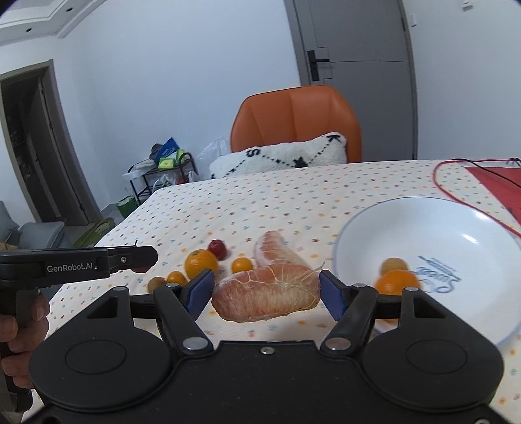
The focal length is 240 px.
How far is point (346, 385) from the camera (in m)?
0.042
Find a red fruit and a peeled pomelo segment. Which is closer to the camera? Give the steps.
Red fruit: at (216, 246), depth: about 29.4 cm
Peeled pomelo segment: at (268, 292), depth: about 12.5 cm
Depths: 12.5 < 29.4
Closer to the camera: peeled pomelo segment
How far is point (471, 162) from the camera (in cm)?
39.5
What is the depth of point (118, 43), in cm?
151.7
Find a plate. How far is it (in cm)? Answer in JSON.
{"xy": [465, 259], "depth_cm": 19.5}
